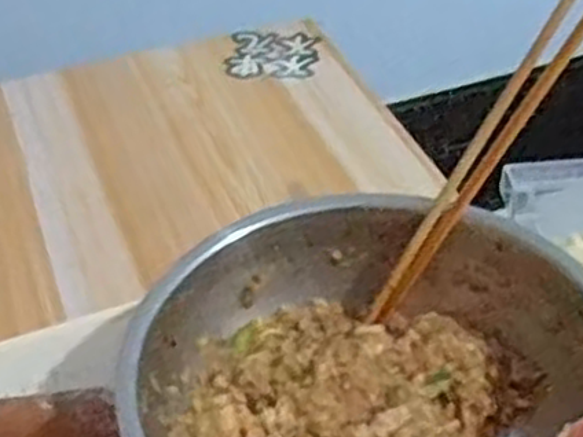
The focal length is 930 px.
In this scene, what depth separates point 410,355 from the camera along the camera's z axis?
483 millimetres

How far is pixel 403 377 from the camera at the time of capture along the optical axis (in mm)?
471

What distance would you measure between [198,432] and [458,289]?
16.2 cm

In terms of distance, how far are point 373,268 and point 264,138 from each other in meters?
0.204

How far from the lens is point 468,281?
50.4 cm

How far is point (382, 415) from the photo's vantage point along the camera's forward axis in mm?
449

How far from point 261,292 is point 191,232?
119 mm

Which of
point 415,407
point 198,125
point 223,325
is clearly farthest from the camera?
point 198,125

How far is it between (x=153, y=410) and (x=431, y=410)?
134 mm

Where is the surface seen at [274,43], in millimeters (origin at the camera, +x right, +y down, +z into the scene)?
(-15, -151, 806)

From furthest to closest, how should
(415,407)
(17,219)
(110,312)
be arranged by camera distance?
(17,219) → (110,312) → (415,407)

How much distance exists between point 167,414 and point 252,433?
0.043 metres

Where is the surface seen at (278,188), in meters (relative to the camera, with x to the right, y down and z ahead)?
(-0.009, -0.020, 0.645)

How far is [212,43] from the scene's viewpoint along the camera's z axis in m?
0.803

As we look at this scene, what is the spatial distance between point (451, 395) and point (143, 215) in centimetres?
25.6

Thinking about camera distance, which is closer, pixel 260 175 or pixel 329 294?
pixel 329 294

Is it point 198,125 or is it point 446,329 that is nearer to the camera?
point 446,329

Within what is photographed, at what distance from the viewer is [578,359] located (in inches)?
18.02

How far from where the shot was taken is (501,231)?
1.569 feet

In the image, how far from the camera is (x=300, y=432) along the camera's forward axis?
0.450m

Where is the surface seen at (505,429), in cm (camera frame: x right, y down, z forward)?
(10.9, 10.8, 47.7)

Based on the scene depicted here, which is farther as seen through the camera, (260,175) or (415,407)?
(260,175)

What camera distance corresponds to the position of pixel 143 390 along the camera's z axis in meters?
0.426
